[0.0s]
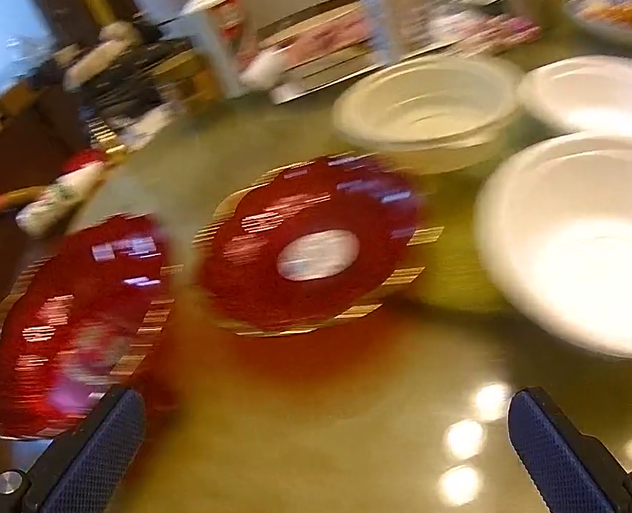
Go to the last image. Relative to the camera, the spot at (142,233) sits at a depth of 12.7 inches.
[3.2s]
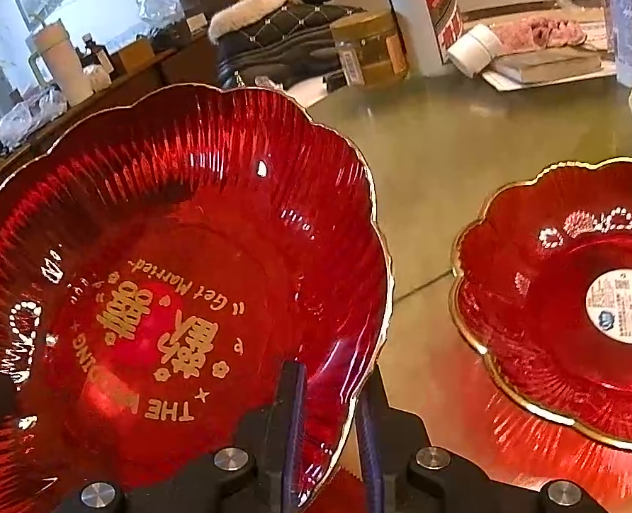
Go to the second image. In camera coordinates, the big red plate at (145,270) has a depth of 7.3 inches.
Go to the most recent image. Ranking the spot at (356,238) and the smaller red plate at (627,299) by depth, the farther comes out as the smaller red plate at (627,299).
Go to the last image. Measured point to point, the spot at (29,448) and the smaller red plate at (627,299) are 10.4 inches apart.
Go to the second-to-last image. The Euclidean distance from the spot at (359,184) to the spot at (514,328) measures 5.8 inches.
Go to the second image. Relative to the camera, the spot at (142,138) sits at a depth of 7.5 inches.
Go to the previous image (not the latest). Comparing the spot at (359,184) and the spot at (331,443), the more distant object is the spot at (359,184).
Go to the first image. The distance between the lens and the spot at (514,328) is 9.8 inches.
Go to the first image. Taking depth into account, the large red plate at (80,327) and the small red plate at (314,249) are 8.3 inches apart.
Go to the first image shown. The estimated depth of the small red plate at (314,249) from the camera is 12.0 inches.
